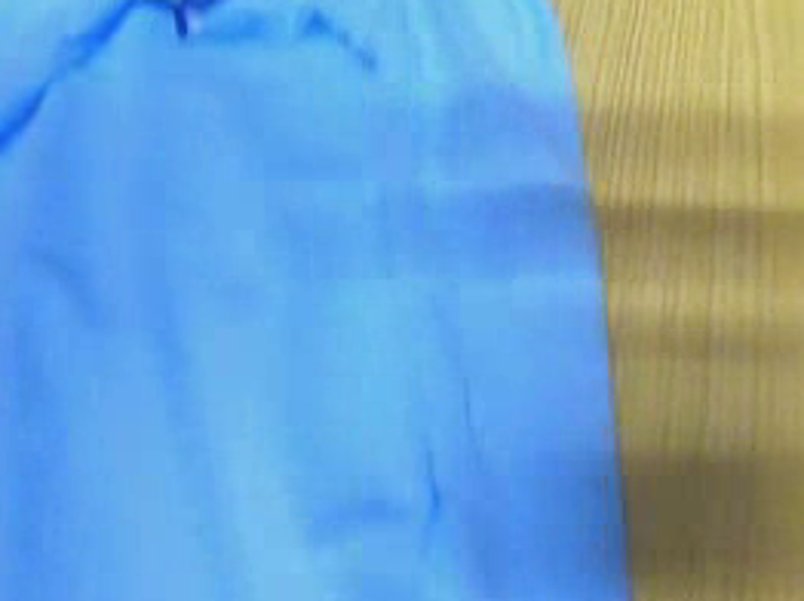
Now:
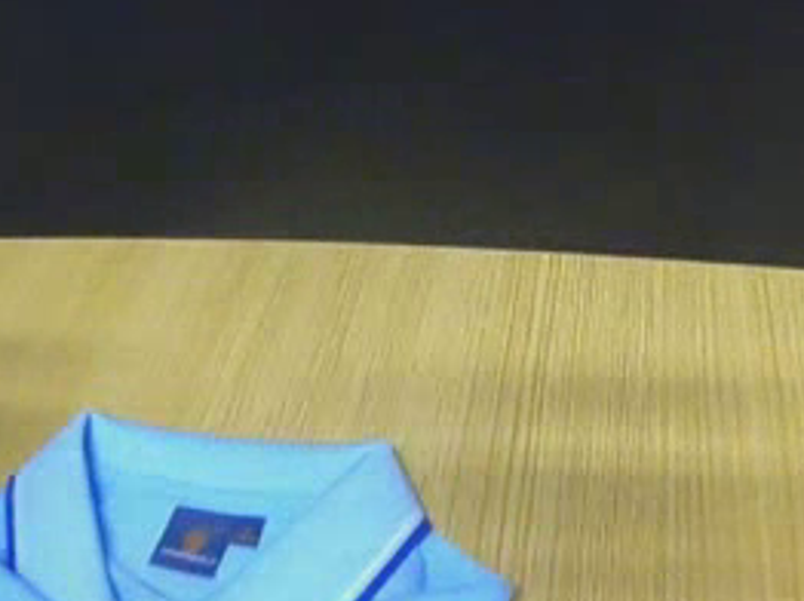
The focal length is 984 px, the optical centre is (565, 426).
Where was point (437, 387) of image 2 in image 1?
out of view
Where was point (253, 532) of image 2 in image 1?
out of view
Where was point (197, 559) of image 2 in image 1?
out of view
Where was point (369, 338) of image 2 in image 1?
out of view
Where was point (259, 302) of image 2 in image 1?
out of view
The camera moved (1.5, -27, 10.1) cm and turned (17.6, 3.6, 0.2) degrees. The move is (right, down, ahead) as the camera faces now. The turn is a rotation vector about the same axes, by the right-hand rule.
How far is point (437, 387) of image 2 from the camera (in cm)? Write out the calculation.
Match in image 1: out of view, so can't triangulate
Depth by eye ~ 41.7 cm
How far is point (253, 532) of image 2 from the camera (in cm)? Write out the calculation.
Match in image 1: out of view, so can't triangulate
Depth by eye ~ 35.8 cm
